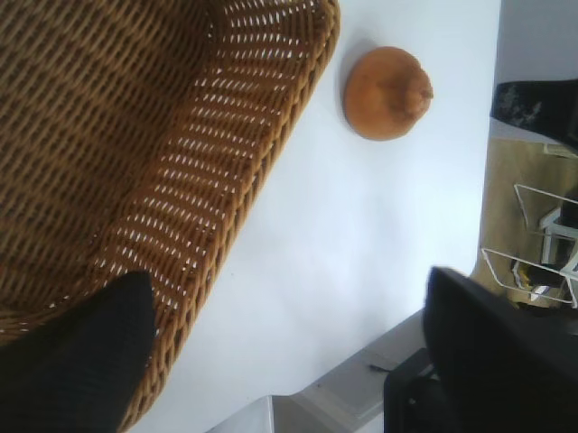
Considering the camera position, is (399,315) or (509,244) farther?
(509,244)

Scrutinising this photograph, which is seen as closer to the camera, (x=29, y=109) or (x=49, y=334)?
(x=49, y=334)

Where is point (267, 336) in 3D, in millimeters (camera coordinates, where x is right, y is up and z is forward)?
(-25, -125, 438)

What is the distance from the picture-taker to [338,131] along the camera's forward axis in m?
0.45

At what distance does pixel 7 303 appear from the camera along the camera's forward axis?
26.4cm

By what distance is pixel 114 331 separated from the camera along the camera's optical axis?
0.326 ft

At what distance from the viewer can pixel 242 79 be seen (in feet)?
0.99

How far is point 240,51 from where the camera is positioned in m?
0.31

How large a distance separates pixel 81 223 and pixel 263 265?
0.563 ft

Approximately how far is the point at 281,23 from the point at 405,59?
0.17m

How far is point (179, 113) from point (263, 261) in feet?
0.53

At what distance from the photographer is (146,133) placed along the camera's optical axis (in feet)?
0.98

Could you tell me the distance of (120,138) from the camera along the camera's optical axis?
0.947ft

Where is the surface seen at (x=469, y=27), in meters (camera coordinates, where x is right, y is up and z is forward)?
(0.209, 0.213, 0.565)

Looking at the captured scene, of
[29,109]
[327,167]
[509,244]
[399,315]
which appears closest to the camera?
[29,109]

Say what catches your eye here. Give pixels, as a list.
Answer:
- wire rack (542, 243)

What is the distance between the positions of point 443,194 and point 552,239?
3.21 meters

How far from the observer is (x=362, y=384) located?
1.668 ft
